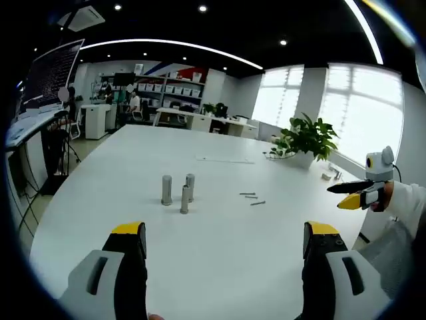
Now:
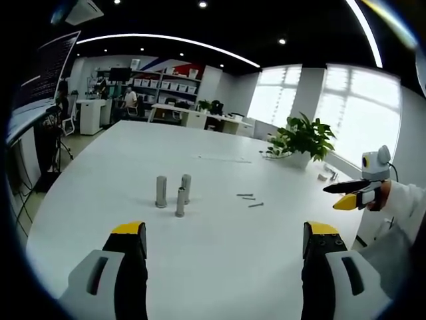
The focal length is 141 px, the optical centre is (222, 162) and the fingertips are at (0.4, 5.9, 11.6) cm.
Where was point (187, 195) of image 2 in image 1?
[191, 194]
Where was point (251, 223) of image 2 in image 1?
[253, 221]
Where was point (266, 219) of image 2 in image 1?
[269, 217]
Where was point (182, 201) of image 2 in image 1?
[186, 198]
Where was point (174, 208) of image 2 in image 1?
[179, 205]
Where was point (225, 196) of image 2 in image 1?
[229, 195]
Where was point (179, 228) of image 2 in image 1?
[183, 225]
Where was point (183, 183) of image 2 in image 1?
[187, 181]
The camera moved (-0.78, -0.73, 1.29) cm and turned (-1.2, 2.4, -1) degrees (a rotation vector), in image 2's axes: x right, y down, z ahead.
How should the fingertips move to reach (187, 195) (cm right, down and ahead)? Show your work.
Match in image 1: (191, 194)
Lens distortion: small
Without the rotation = (191, 194) rotated by (1.2, -2.4, 1) degrees = (184, 191)
Disparity in y = 191 - 195 = -4 px, too small to triangulate
Estimated depth ~ 28.7 cm
Right of the camera ~ -7.4 cm
Down from the camera ~ 7.0 cm
From the fingertips = (right, down, depth) - fingertips = (-7.4, 7.0, 28.7) - (0.4, 5.9, 11.6) = (-7.8, 1.1, 17.1) cm
Between the fingers? no
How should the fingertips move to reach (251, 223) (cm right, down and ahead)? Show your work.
Match in image 1: (253, 221)
Lens distortion: small
Without the rotation = (253, 221) rotated by (1.2, -2.4, 1) degrees = (246, 218)
Disparity in x = 246 - 251 = -5 px, too small to triangulate
Estimated depth ~ 28.4 cm
Right of the camera ~ 6.5 cm
Down from the camera ~ 13.4 cm
From the fingertips = (right, down, depth) - fingertips = (6.5, 13.4, 28.4) - (0.4, 5.9, 11.6) = (6.1, 7.5, 16.8) cm
Between the fingers? no
